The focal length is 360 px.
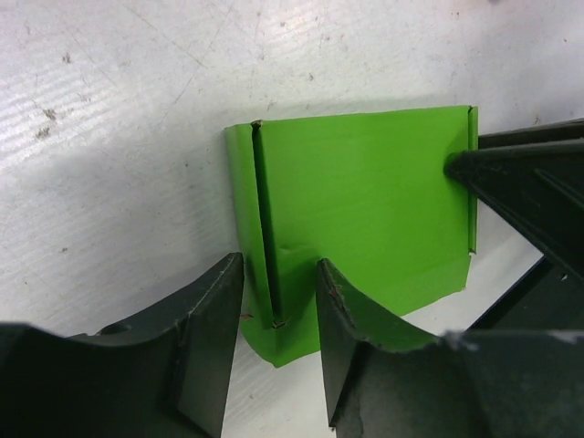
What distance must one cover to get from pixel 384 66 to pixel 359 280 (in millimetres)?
109

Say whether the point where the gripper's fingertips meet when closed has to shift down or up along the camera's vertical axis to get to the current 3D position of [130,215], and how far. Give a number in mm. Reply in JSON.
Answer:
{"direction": "up", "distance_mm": 20}

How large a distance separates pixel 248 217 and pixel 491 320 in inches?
8.57

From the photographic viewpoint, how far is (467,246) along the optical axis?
0.659 feet

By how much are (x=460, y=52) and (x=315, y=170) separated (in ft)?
0.441

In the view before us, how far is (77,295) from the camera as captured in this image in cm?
13.0

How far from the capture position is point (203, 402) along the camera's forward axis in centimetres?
8.9

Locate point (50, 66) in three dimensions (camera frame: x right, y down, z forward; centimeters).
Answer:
(-7.9, -5.2, 11.7)

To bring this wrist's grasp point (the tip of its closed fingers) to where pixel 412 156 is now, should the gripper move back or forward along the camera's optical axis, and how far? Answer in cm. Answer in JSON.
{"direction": "forward", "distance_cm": 1.9}

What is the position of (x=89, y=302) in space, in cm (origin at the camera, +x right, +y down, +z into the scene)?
(-7.5, 3.0, 13.2)

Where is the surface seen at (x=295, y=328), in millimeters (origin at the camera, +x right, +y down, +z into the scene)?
(2, 44, 150)

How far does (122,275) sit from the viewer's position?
0.137 meters

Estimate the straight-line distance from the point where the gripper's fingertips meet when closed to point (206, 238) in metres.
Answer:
0.032

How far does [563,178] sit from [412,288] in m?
0.081

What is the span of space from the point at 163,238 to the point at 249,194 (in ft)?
0.130

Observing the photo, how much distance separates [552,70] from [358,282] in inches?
8.84

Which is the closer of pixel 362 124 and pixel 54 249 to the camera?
pixel 54 249

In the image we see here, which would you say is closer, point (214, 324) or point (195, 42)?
point (214, 324)

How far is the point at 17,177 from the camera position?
11.7cm

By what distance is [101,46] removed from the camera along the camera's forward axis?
0.403ft

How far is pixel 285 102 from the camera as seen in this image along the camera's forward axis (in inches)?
6.25

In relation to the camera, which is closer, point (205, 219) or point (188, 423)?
point (188, 423)

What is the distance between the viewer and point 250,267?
14.6 cm

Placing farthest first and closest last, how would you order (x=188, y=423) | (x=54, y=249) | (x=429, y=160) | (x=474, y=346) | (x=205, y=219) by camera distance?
1. (x=429, y=160)
2. (x=205, y=219)
3. (x=54, y=249)
4. (x=188, y=423)
5. (x=474, y=346)

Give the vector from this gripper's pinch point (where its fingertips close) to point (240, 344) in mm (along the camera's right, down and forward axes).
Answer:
(-18, 39, 16)

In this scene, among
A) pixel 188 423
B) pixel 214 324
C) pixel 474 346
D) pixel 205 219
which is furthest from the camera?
pixel 205 219

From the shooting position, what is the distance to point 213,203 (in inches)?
5.90
